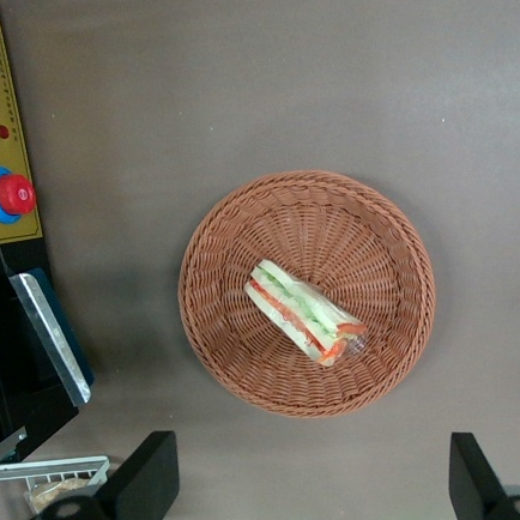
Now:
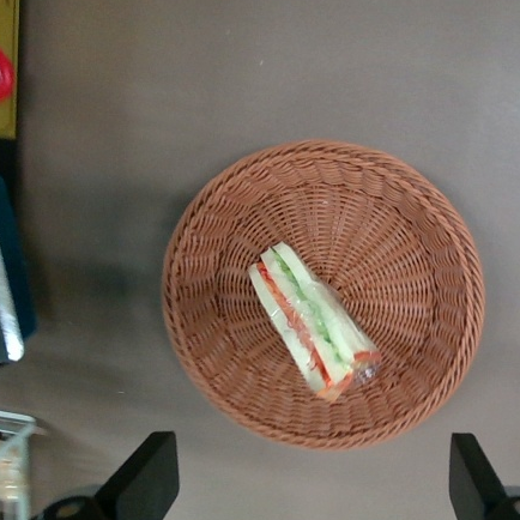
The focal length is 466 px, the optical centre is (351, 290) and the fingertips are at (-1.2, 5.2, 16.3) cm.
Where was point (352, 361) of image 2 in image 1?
[337, 330]
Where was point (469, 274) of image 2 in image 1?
[411, 244]
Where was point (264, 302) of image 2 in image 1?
[262, 308]
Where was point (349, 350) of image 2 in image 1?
[332, 323]
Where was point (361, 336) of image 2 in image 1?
[343, 314]
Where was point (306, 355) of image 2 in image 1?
[302, 336]
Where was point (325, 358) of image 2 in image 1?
[316, 334]
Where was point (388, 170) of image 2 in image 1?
[327, 182]
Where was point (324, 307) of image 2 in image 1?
[306, 297]
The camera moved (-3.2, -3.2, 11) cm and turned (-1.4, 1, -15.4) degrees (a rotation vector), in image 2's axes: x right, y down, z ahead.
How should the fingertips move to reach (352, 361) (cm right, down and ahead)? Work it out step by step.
Match in image 1: (337, 330)
Lens distortion: small
Corrected for the turn = (337, 330) rotated by (1.4, -1, 15.4) degrees = (320, 312)
Parallax in y = 312 - 361 = -49 px
Pixels from centre = 312 - 290 = 22 px
Depth = (focal length * move down - pixels from centre * move ahead) / parallax = (466 * (-3.2) - 22 * 11) / (-49) = (-1491.2 - 242) / (-49) = -1733.2 / (-49) = 35.4 cm
Right of the camera = (x - centre x) * depth / focal length = (352 - 351) * 35.4 / 466 = 0.1 cm
Down from the camera = (y - centre y) * depth / focal length = (361 - 290) * 35.4 / 466 = 5.4 cm
Offset = (right, down, depth) - fingertips = (0.1, 5.4, 35.4) - (-1.2, 5.2, 16.3) = (1.3, 0.2, 19.1) cm
Would the fingertips close on that exact spot? no
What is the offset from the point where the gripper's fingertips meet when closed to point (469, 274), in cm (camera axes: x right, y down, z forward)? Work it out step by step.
Match in image 1: (411, 244)
Lens distortion: small
Corrected for the turn = (411, 244) rotated by (1.4, -1, 15.4) degrees = (415, 249)
Parallax in x = 415 - 469 = -54 px
Pixels from centre = 415 - 351 = 64 px
Depth = (focal length * move right - pixels from centre * move ahead) / parallax = (466 * (-3.2) - 64 * 11) / (-54) = (-1491.2 - 704) / (-54) = -2195.2 / (-54) = 40.7 cm
Right of the camera = (x - centre x) * depth / focal length = (469 - 351) * 40.7 / 466 = 10.3 cm
Down from the camera = (y - centre y) * depth / focal length = (274 - 290) * 40.7 / 466 = -1.4 cm
Offset = (right, down, depth) - fingertips = (10.3, -1.4, 40.7) - (-1.2, 5.2, 16.3) = (11.5, -6.6, 24.4) cm
Would the fingertips close on that exact spot? no
